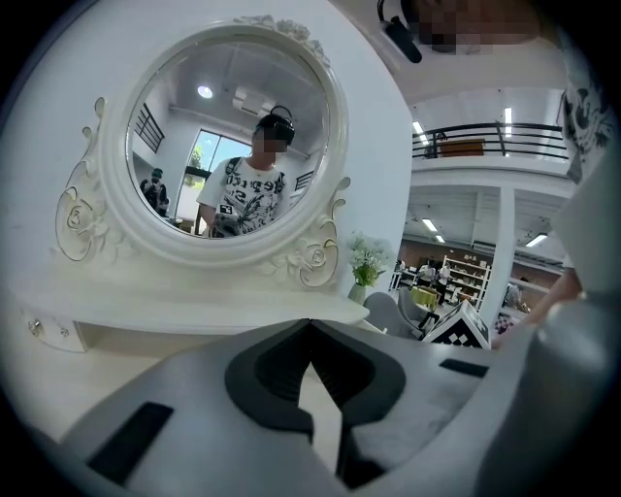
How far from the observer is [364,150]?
0.42 meters

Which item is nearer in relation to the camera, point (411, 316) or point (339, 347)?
point (339, 347)

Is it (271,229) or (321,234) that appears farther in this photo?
(321,234)

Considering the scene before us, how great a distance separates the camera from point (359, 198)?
1.467 feet

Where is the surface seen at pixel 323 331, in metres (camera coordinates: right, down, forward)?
(0.008, 0.053, 0.085)

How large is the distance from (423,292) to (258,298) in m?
3.94

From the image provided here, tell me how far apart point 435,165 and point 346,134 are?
286.4cm

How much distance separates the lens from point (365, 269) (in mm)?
385

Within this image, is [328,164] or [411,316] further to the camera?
[411,316]

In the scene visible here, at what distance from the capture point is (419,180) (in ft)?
7.26

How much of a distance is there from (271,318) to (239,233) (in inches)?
6.67

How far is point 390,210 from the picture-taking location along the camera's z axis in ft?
2.03

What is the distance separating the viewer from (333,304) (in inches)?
13.61

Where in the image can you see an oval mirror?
[228, 147]

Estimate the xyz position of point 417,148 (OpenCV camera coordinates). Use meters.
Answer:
(2.218, -2.106, 2.304)

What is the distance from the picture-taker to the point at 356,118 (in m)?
0.37

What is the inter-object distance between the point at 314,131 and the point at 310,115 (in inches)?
1.86

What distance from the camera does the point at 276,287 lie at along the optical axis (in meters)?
0.33
